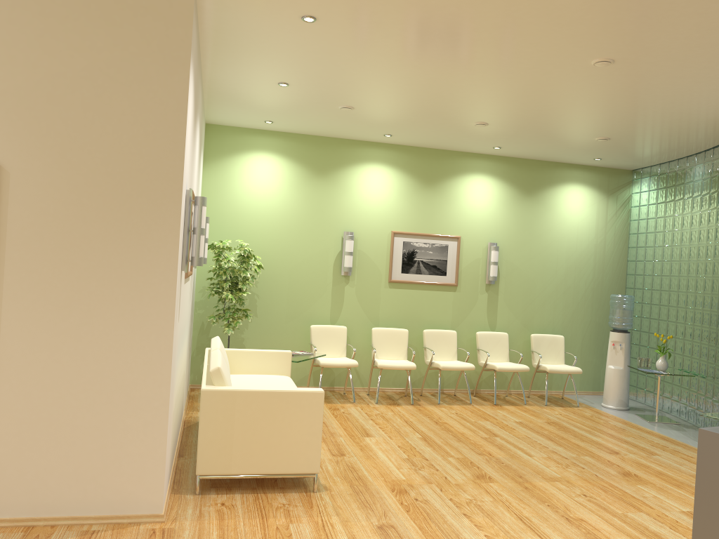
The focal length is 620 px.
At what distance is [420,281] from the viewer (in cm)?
852

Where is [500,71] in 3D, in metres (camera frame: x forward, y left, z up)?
(5.17, -1.17, 1.65)

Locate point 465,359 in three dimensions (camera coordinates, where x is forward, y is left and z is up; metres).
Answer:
(8.69, -1.48, -1.26)

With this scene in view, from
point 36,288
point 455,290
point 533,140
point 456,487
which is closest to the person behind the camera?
point 36,288

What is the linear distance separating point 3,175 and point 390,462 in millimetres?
3634

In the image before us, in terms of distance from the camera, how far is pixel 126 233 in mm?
3785

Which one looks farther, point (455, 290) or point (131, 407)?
point (455, 290)

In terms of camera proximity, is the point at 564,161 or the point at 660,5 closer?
the point at 660,5

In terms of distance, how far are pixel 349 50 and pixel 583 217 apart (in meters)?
5.44

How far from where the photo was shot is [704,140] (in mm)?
7134

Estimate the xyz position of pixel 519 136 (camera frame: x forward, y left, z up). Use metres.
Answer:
(7.50, -1.92, 1.60)

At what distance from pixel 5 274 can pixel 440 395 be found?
234 inches

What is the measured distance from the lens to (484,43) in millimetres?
4580

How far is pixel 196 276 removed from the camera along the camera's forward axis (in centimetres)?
785

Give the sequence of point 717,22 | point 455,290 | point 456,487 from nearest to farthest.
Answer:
1. point 717,22
2. point 456,487
3. point 455,290

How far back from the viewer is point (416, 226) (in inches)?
335

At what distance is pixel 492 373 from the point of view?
346 inches

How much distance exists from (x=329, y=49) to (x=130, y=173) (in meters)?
1.98

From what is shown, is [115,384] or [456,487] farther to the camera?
[456,487]

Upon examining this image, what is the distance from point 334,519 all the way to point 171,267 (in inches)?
76.0

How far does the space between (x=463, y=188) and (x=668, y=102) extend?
128 inches

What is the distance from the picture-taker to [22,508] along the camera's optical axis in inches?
145

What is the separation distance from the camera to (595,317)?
914cm
